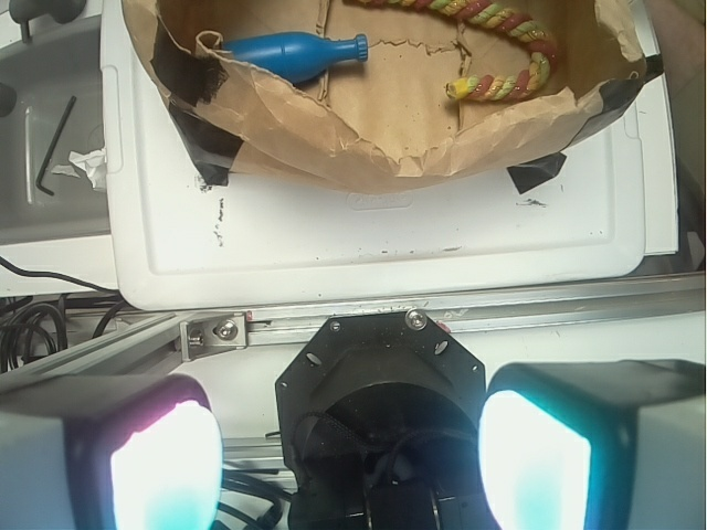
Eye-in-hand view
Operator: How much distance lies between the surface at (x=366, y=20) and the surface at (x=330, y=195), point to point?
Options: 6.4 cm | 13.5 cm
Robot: 13.5 cm
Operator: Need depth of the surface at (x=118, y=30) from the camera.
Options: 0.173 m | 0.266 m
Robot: 0.266 m
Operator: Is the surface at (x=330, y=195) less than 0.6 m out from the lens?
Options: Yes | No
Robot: Yes
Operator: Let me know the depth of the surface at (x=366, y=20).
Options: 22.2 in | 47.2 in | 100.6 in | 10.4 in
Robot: 10.4 in
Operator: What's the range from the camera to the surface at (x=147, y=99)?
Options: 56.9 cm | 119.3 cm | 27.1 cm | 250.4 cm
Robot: 27.1 cm
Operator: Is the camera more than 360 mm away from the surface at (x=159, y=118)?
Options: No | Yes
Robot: No
